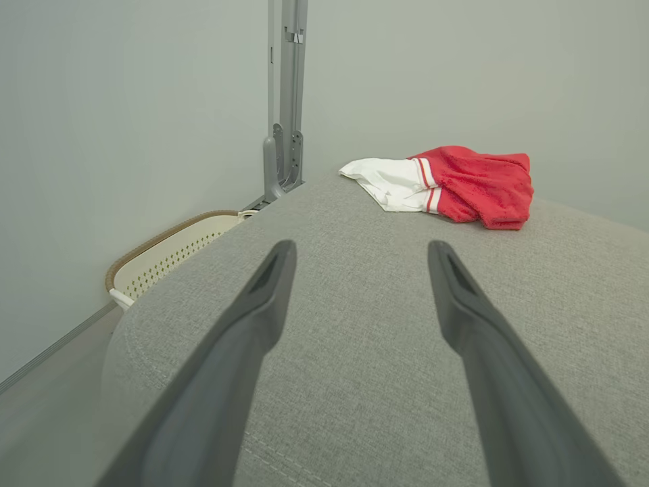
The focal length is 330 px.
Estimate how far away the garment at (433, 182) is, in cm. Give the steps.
Actual size ~ 25.1 cm
Endpoints: (339, 172), (532, 194)
Apparent size = sqrt((532 - 339)**2 + (194 - 172)**2) = 194 px
Distance from the camera = focal length * actual size / apparent size = 330 * 25.1 / 194 = 42.7 cm
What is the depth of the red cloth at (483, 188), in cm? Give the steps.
Actual size ~ 11.2 cm
Endpoints: (436, 183), (532, 194)
Apparent size = sqrt((532 - 436)**2 + (194 - 183)**2) = 97 px
Distance from the camera = focal length * actual size / apparent size = 330 * 11.2 / 97 = 38.1 cm
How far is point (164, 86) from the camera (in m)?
0.551
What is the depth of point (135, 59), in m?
0.489
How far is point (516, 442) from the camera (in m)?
0.056
